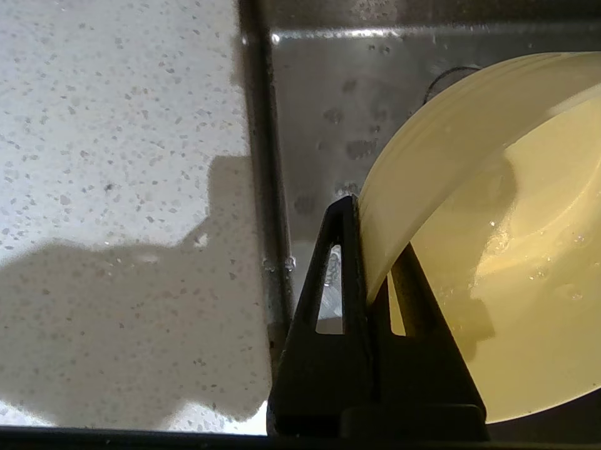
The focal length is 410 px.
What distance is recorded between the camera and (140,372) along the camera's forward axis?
0.228 m

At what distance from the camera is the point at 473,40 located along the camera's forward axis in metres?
0.483

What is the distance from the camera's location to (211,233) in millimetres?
239

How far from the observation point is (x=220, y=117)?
0.247 meters

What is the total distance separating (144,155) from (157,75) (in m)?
0.049

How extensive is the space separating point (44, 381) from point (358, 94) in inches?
15.89

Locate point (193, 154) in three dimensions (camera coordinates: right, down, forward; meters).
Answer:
(-0.063, -0.042, 0.243)

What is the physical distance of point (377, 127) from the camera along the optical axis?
1.554 feet

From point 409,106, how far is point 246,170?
0.993 feet

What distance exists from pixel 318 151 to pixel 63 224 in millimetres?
291

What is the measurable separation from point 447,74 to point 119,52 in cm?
37.5

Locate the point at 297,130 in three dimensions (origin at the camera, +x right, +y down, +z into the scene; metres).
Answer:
(-0.003, -0.108, 0.466)

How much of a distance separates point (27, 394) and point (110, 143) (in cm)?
14.4

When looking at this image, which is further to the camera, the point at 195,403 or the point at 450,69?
the point at 450,69

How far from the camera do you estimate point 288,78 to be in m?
0.467

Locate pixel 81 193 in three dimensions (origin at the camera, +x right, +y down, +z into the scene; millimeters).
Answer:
(-125, -18, 238)

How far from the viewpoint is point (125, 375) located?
8.96 inches

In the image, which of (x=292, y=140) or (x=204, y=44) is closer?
(x=204, y=44)

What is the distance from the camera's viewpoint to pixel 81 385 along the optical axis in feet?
0.737

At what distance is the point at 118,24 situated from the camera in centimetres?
24.9
